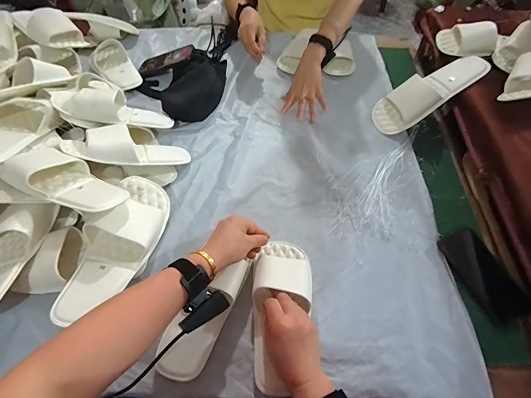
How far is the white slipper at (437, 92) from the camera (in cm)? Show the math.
Edges: (376, 127), (477, 56)
Physical size parallel to the image plane: about 28.9 cm
Size in pixels = sqrt((477 - 376)^2 + (127 - 56)^2) = 123 px
Focal length: about 310 px
Distance from the camera = focal length * physical size / size in pixels = 310 * 28.9 / 123 = 72.8 cm
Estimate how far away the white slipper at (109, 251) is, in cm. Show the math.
Edges: (140, 176), (64, 327)
Physical size parallel to the image plane: about 28.4 cm
Size in pixels = sqrt((140 - 64)^2 + (327 - 176)^2) = 169 px
Distance from the camera = focal length * physical size / size in pixels = 310 * 28.4 / 169 = 52.1 cm
